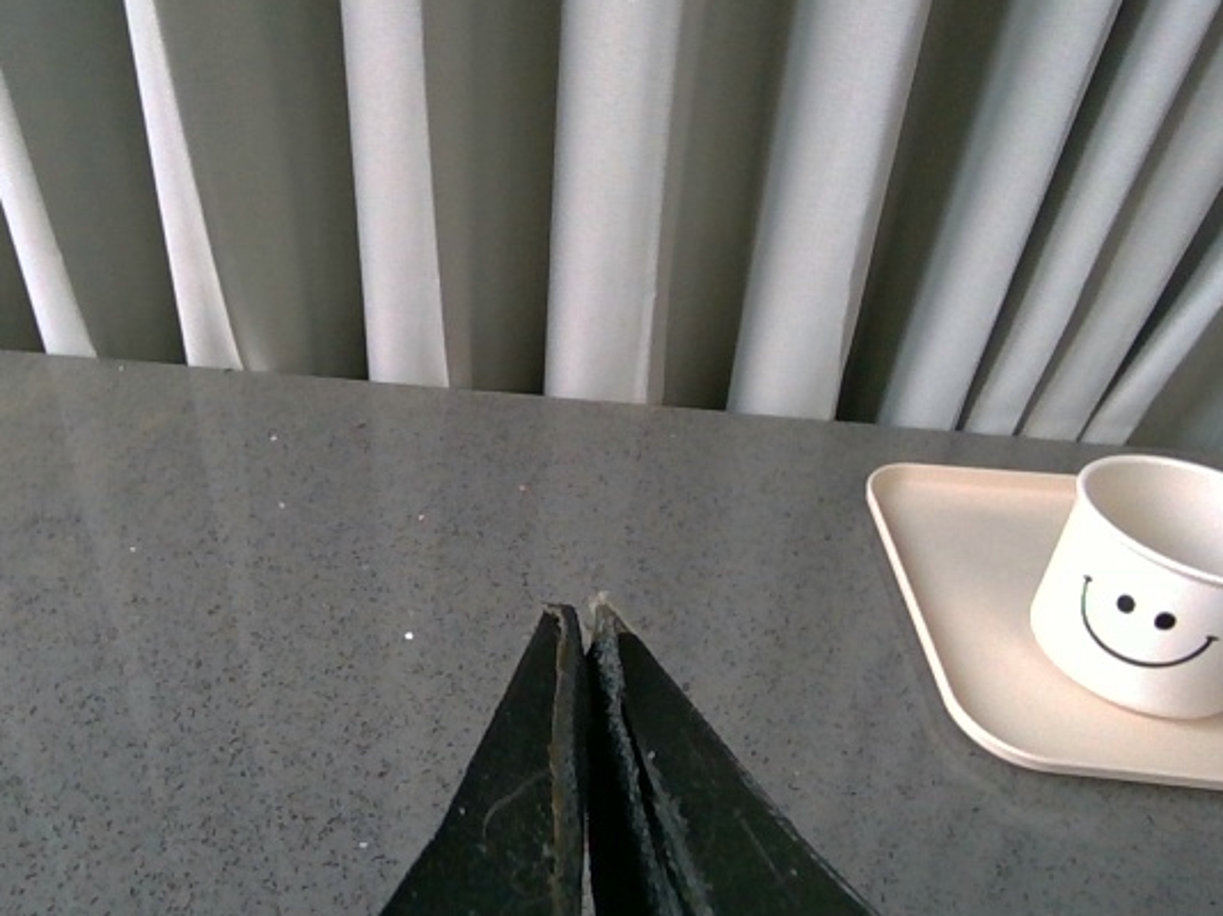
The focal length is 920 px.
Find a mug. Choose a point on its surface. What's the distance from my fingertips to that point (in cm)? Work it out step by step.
Where the fingertips would meet: at (573, 634), depth ≈ 10.2 cm
Mug: at (1137, 587), depth ≈ 37.6 cm
Forward = object depth - fingertip depth = 37.6 - 10.2 = 27.4 cm
Right of the fingertips ≈ 25.8 cm
Down from the fingertips ≈ 3.9 cm
Total distance = sqrt(forward^2 + right^2 + down^2) = sqrt(27.4^2 + 25.8^2 + 3.9^2) = 37.8 cm
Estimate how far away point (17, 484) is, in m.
0.547
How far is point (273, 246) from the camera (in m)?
0.628
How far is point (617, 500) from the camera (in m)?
0.544
